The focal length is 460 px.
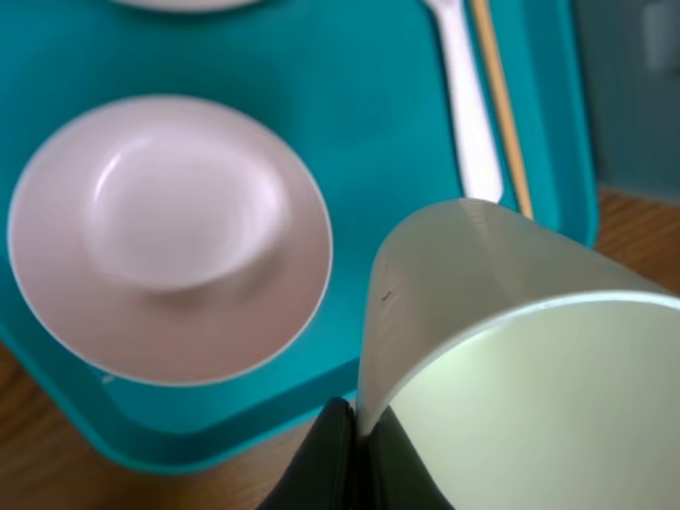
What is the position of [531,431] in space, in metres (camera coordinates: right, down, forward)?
(0.053, 0.048, 0.124)

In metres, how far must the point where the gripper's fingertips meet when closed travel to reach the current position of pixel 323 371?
0.184

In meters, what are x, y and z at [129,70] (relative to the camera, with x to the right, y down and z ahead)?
(-0.090, -0.079, 0.201)

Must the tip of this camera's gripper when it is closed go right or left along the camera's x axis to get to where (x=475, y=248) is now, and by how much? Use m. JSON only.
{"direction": "right", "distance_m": 0.027}

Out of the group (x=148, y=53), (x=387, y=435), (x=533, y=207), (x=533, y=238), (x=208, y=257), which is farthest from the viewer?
(x=533, y=207)

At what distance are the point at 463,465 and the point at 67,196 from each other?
0.181 metres

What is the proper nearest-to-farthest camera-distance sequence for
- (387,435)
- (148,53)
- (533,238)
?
(387,435), (533,238), (148,53)

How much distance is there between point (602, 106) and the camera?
227 millimetres

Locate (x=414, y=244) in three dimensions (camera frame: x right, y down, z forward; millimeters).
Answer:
(20, -3, 121)

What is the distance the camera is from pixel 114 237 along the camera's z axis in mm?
219

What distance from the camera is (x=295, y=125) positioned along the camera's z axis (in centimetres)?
22.2

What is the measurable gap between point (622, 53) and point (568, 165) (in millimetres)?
64

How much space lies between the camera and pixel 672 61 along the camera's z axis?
0.608 ft

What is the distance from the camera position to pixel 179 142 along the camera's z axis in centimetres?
20.9

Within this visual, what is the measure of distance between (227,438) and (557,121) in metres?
0.255

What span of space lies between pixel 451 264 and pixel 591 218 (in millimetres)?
202

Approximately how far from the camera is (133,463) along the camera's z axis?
0.827 ft

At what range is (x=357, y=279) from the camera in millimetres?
257

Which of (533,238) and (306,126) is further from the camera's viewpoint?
(306,126)

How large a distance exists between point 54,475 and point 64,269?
0.143 meters

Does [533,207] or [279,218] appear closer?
[279,218]

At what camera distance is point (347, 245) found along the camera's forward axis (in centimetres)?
24.9

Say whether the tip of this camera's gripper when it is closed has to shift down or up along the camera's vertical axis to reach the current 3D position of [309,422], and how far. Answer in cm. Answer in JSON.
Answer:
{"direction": "down", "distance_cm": 7.1}

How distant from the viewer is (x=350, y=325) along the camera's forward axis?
10.52 inches

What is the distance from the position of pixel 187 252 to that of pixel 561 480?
0.604ft

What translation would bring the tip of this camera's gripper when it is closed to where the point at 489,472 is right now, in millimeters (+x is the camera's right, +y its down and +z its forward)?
(37, 24, 26)

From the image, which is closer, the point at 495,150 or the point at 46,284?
the point at 46,284
